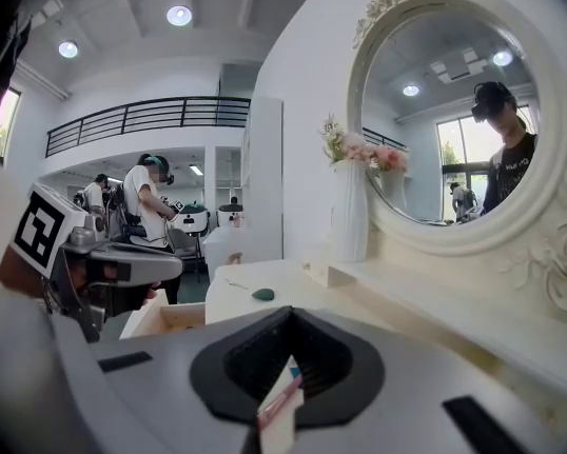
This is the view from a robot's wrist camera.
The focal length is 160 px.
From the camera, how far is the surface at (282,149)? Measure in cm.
Estimated at 116.8 cm.
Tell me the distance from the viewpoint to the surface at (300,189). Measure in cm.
Roughly 87.9 cm.
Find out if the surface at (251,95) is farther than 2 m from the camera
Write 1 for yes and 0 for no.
1
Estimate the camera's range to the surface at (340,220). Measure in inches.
It's about 13.9 in away.
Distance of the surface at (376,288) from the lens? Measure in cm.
Looks like 23.6 cm.
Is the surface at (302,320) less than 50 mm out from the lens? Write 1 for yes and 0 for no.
0
